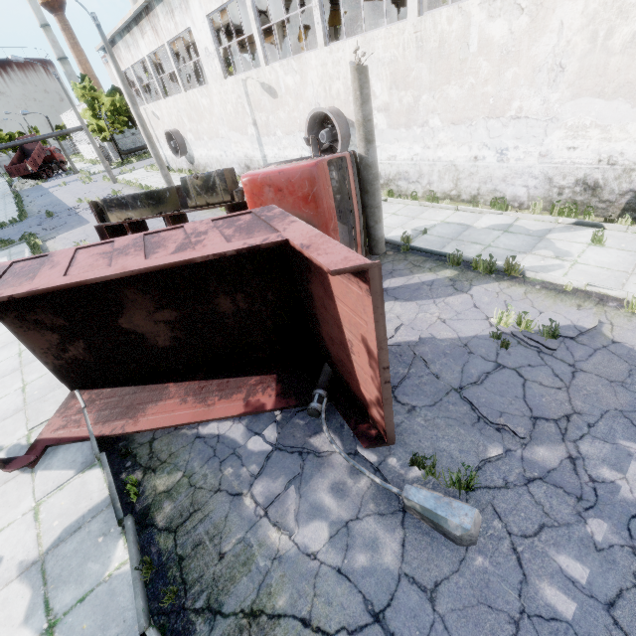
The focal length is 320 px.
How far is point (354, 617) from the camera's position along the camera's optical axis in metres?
3.39

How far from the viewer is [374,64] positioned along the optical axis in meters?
11.2

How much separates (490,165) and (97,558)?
1318cm

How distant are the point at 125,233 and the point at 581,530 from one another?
13.0 meters

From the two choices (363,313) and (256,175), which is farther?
(256,175)

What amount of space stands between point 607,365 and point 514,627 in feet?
13.6

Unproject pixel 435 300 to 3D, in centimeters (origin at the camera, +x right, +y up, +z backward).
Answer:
(273, 40, -736)

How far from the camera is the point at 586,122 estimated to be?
317 inches

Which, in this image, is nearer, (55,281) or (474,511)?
(474,511)

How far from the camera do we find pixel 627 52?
7.01m

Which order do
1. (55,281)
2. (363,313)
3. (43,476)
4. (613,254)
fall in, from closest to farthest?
(363,313)
(55,281)
(43,476)
(613,254)

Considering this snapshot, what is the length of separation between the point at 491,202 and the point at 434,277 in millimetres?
4714

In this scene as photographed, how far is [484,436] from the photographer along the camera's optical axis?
4609 millimetres

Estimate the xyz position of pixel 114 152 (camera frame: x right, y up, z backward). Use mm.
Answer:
(-30895, 25154, -48344)

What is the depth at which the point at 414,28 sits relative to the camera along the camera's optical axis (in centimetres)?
972

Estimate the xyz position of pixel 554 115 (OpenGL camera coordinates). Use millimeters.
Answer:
(6268, 5371, -8445)

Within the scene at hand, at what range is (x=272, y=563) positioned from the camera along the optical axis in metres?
3.91

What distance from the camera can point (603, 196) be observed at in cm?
857

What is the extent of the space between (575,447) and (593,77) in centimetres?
874

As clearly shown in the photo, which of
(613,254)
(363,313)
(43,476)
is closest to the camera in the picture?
(363,313)

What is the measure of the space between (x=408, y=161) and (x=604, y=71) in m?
5.75

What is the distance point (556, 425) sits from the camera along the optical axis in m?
4.57

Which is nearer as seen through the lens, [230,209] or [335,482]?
[335,482]
